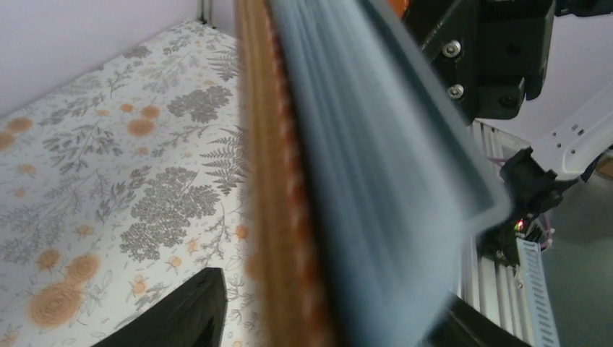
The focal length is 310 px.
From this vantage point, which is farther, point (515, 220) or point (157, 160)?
point (515, 220)

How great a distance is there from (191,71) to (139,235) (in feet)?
1.231

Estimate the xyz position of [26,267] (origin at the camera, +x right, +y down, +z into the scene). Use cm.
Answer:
(-30.9, 10.5, 34.0)

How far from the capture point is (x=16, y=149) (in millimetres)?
429

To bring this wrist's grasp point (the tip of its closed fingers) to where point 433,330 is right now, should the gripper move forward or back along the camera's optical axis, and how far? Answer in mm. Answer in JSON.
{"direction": "back", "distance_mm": 33}

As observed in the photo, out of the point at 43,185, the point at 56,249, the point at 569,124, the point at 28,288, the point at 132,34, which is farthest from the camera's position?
the point at 132,34

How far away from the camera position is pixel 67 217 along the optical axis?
0.385m

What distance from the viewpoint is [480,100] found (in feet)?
0.503

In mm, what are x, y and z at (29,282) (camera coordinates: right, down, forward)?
(-299, 118, 333)

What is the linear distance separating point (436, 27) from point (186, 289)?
12.4cm

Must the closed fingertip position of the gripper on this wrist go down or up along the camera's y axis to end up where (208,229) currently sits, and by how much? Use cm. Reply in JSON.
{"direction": "down", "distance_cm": 4.3}

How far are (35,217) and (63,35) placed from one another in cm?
30.4

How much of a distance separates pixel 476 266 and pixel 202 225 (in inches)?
16.68

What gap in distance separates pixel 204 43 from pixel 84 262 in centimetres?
53.5

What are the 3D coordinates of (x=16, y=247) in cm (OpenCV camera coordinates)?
(-33.0, 8.5, 35.0)

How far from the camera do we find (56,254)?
356mm

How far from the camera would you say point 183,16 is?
29.64 inches

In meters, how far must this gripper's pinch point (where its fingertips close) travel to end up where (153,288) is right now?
0.335

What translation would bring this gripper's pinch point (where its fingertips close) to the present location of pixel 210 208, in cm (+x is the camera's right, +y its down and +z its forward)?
(-14.0, 1.7, 35.0)

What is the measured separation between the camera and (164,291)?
14.14 inches

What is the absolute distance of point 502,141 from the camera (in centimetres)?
75.7

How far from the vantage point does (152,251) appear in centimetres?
38.6

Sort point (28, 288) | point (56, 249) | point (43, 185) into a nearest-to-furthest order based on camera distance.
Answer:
point (28, 288) → point (56, 249) → point (43, 185)

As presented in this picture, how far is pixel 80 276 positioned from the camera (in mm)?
348

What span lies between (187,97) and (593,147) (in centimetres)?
64.2

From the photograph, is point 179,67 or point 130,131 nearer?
point 130,131

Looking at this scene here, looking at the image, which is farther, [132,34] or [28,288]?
[132,34]
